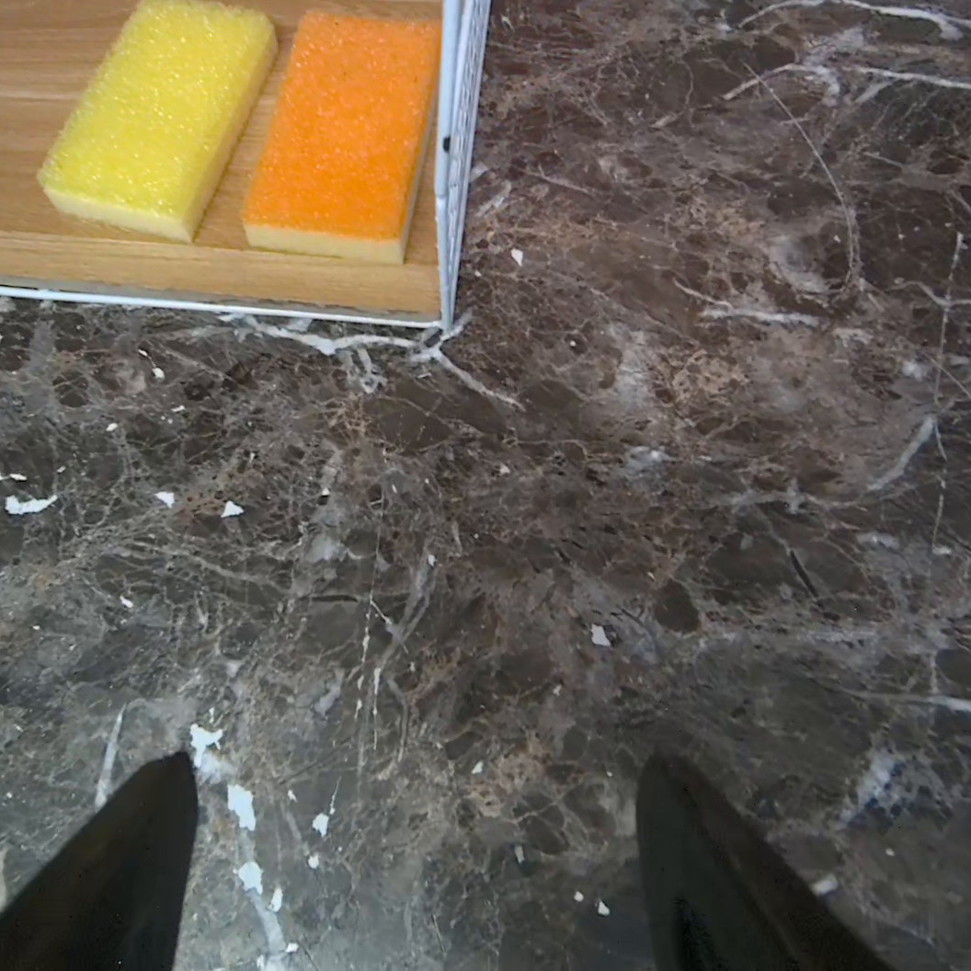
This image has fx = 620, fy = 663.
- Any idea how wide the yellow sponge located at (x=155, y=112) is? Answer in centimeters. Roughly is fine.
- 7 centimeters
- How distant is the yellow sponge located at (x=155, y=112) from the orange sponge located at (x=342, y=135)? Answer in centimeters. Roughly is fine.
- 9 centimeters
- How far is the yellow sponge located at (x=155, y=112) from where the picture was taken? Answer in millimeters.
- 281 millimeters
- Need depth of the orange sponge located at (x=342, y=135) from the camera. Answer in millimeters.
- 271 millimeters
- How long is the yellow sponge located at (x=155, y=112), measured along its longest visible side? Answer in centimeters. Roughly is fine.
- 12 centimeters
